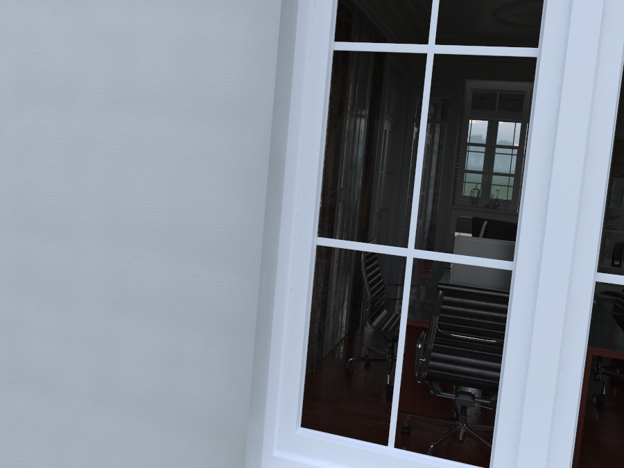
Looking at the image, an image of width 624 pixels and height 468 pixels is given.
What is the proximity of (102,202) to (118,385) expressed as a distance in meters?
0.63

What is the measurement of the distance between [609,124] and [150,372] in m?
1.58

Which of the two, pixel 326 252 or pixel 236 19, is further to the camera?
pixel 326 252

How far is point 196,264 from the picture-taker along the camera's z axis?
78.3 inches

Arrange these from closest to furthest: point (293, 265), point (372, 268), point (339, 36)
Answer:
point (293, 265) < point (339, 36) < point (372, 268)

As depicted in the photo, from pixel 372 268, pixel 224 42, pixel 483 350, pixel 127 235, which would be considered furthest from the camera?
pixel 372 268

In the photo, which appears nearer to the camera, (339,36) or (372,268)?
(339,36)

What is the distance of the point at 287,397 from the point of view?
1801 mm

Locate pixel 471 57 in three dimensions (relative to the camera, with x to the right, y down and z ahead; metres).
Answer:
(1.79, -1.99, 6.80)

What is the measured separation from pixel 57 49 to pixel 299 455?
154 cm

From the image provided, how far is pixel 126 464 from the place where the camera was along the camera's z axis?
2144 mm

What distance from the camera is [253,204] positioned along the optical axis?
6.26ft

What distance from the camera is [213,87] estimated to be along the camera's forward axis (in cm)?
191

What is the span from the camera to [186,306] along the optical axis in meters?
2.01

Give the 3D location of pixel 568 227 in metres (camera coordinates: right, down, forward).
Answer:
(0.63, -0.02, 1.51)

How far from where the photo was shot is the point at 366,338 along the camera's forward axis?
575cm

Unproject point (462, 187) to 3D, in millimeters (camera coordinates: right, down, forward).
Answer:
(1811, -561, 7369)

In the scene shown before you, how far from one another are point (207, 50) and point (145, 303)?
85cm

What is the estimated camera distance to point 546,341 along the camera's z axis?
61.1 inches

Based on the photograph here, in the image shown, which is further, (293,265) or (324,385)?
(324,385)

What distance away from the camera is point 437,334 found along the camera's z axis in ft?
11.2

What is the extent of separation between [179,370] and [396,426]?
222 centimetres

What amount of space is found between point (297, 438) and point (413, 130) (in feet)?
18.9
